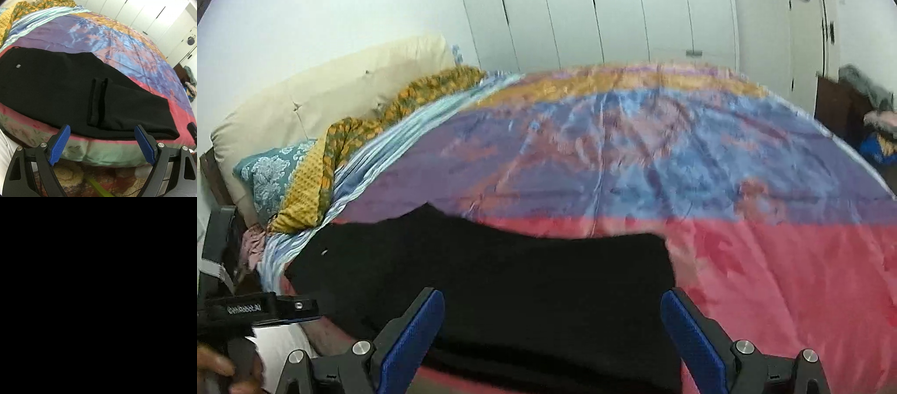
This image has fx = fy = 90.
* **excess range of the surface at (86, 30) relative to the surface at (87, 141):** 29.2 cm.
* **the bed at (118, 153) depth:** 17.2 cm.
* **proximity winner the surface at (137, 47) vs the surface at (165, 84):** The surface at (165, 84).
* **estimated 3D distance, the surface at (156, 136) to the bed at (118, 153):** 11.3 cm.
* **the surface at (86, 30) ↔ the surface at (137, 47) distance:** 38.8 cm.
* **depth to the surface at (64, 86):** 19.4 cm.
